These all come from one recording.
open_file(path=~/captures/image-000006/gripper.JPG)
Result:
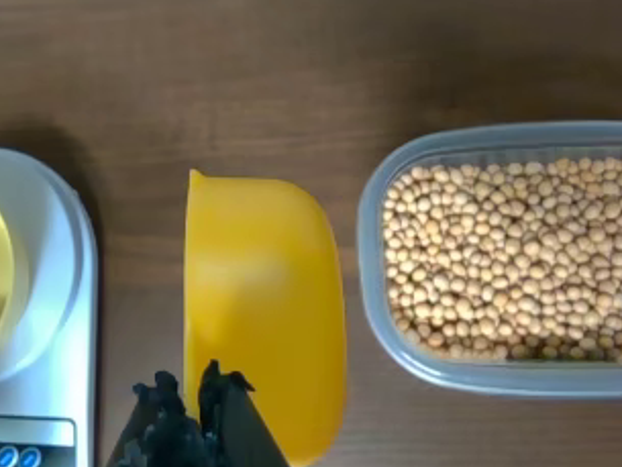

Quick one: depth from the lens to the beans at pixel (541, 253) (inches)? 13.3 inches
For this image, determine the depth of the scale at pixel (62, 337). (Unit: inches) 14.3 inches
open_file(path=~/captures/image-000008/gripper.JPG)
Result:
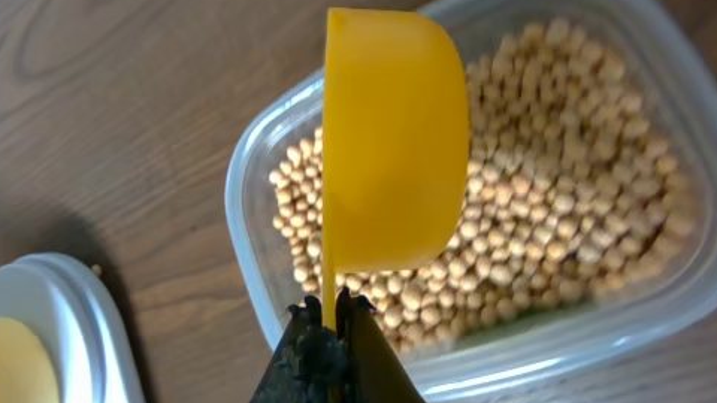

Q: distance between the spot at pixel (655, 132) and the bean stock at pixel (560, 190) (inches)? 1.3 inches
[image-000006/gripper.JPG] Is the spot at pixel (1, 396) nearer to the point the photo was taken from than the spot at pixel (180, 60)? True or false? true
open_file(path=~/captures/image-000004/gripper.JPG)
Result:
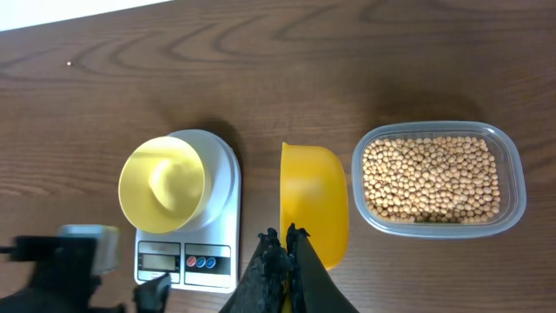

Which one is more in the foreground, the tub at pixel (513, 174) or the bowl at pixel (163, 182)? the tub
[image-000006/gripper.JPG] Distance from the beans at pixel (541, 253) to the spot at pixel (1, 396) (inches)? 11.7 inches
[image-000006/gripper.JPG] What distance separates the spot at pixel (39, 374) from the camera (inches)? 14.2 inches
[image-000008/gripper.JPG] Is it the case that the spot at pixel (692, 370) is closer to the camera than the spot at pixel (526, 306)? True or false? false
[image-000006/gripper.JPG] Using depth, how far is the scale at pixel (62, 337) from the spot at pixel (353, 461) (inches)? 6.9 inches
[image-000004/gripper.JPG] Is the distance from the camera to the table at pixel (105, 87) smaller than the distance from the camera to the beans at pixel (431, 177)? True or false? false
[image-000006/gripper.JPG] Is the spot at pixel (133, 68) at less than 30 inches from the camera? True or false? true
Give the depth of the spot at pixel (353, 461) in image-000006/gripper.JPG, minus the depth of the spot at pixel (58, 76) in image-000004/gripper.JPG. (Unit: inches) -6.3 inches
